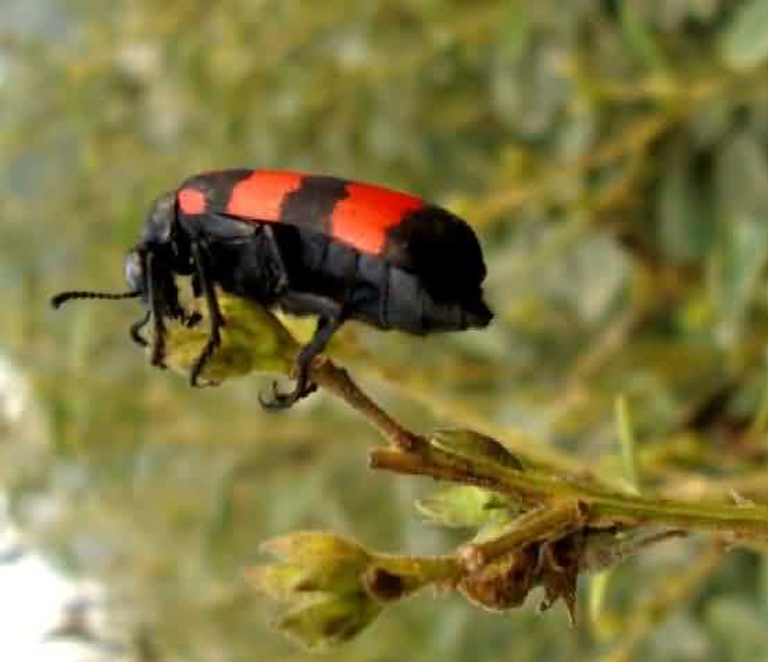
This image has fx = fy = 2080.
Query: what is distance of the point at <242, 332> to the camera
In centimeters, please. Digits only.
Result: 11.5
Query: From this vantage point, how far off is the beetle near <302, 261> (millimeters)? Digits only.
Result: 129
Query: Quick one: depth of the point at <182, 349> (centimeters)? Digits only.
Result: 11.7
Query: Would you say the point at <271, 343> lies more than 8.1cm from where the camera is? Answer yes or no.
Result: yes
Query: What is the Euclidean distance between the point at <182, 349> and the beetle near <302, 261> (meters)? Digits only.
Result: 0.015
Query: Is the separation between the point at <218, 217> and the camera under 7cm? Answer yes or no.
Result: no
